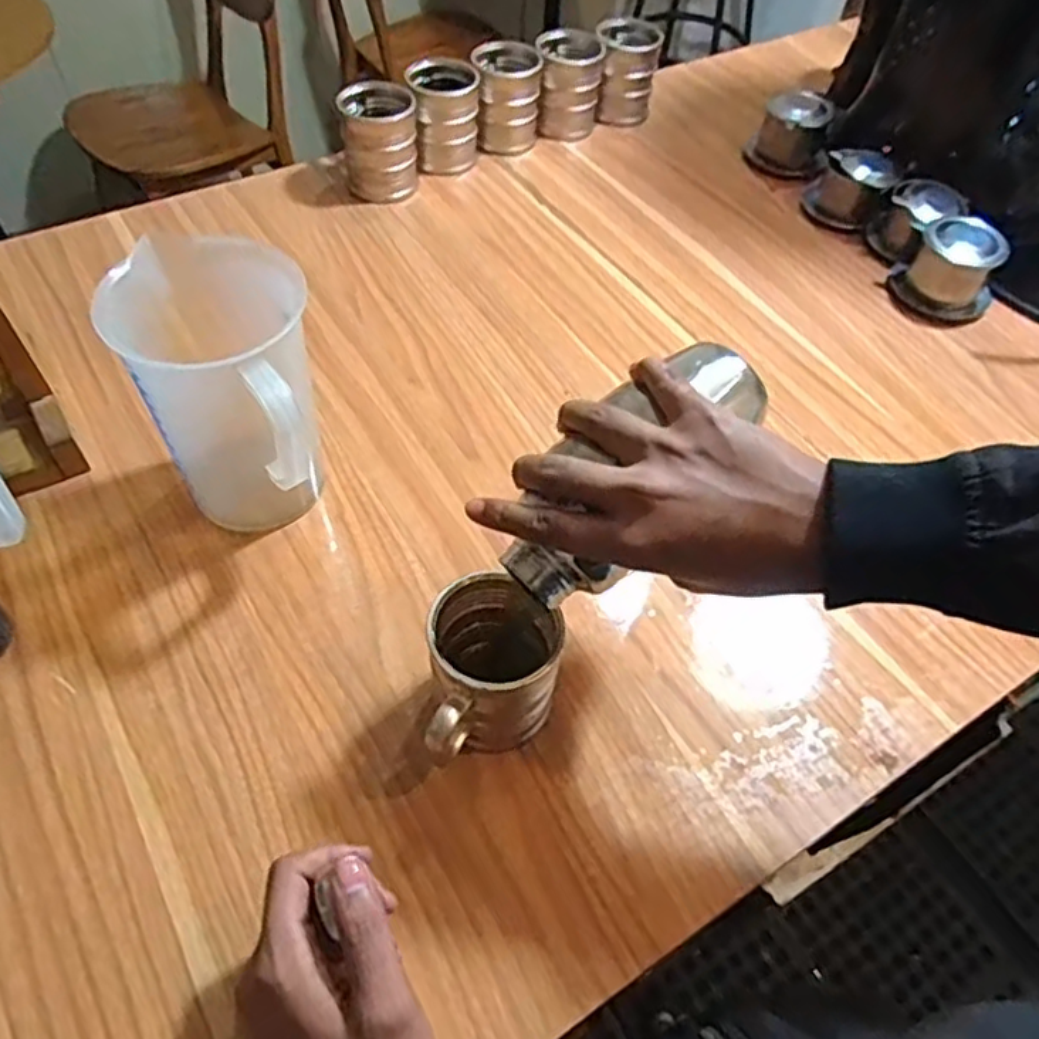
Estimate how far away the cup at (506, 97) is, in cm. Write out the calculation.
Opposite edges: (506, 39), (506, 156)
True size ≈ 12.8 cm
Size in pixels = 156 - 39 = 117 px
Focal length ≈ 800 px
Distance from the camera = focal length · true size / size in pixels = 800 · 12.8 / 117 = 87.5 cm
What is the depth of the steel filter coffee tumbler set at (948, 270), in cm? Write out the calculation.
Opposite edges: (990, 224), (917, 315)
True size ≈ 11.0 cm
Size in pixels = √((990 - 917)² + (315 - 224)²) = 117 px
Distance from the camera = focal length · true size / size in pixels = 800 · 11.0 / 117 = 75.2 cm
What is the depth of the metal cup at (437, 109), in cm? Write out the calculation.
Opposite edges: (438, 57), (457, 175)
True size ≈ 12.6 cm
Size in pixels = √((457 - 438)² + (175 - 57)²) = 120 px
Distance from the camera = focal length · true size / size in pixels = 800 · 12.6 / 120 = 84.0 cm
